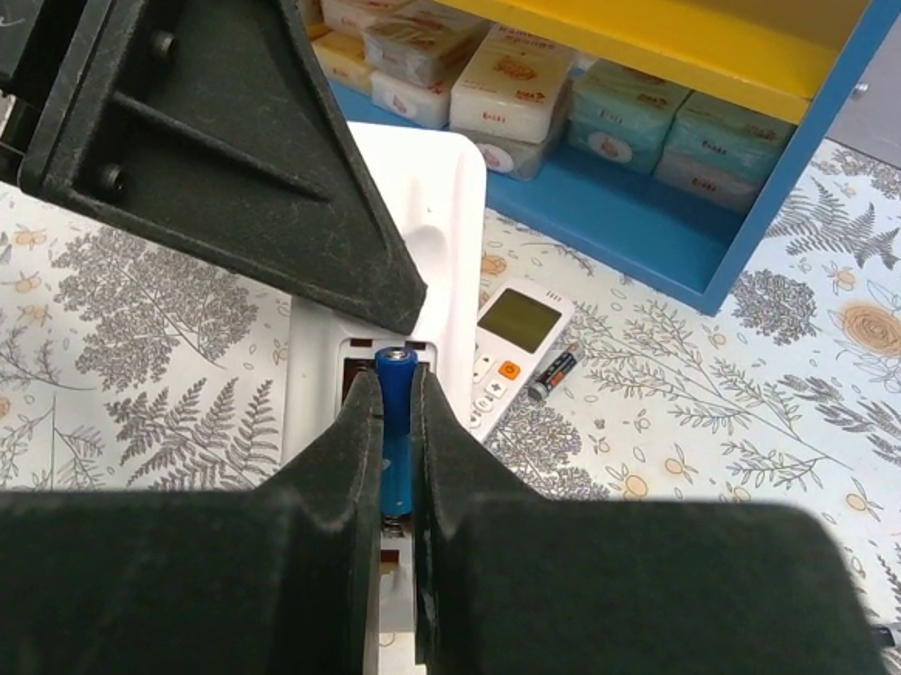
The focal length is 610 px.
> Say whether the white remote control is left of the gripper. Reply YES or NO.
NO
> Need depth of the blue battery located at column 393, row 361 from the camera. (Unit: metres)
about 0.14 metres
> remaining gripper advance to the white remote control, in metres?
about 0.14 metres
